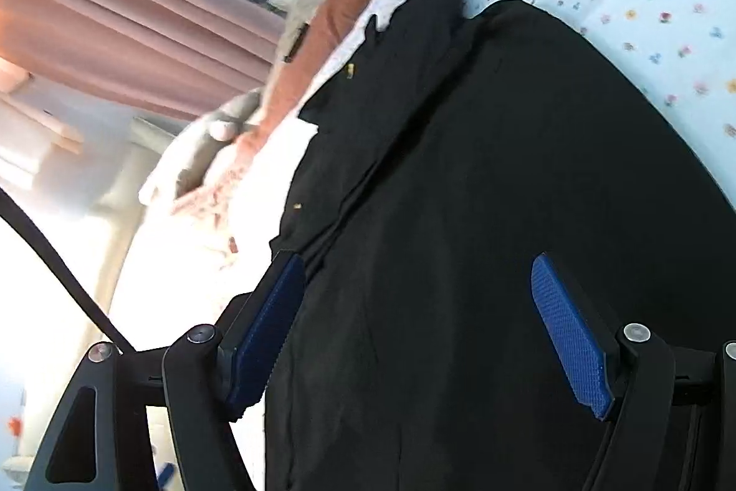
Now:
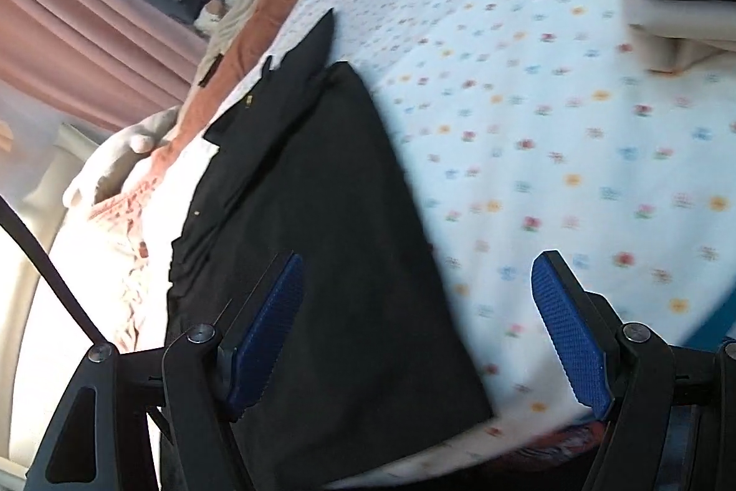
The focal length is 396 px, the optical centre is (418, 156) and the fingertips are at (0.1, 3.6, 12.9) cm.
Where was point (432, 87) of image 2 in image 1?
[681, 20]
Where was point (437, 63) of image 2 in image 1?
out of view
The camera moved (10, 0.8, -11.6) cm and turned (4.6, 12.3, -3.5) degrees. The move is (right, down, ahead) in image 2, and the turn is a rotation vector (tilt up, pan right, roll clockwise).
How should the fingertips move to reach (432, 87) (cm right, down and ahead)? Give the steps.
In image 1: (681, 20)
Lens distortion: too large to triangulate
Depth ≈ 32.3 cm
Right of the camera = (x - centre x) * depth / focal length = (432 - 418) * 32.3 / 396 = 1.1 cm
Down from the camera = (y - centre y) * depth / focal length = (87 - 156) * 32.3 / 396 = -5.6 cm
From the fingertips = (right, down, depth) - fingertips = (1.1, -5.6, 32.3) - (0.1, 3.6, 12.9) = (1.0, -9.2, 19.4) cm
Would the fingertips close on that exact spot? no
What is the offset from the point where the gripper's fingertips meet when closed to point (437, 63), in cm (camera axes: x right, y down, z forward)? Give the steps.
In image 1: out of view, so can't triangulate
Depth ≈ 33.2 cm
Right of the camera = (x - centre x) * depth / focal length = (437 - 418) * 33.2 / 396 = 1.6 cm
Down from the camera = (y - centre y) * depth / focal length = (63 - 156) * 33.2 / 396 = -7.8 cm
From the fingertips = (right, down, depth) - fingertips = (1.6, -7.8, 33.2) - (0.1, 3.6, 12.9) = (1.5, -11.4, 20.3) cm
Would the fingertips close on that exact spot? no
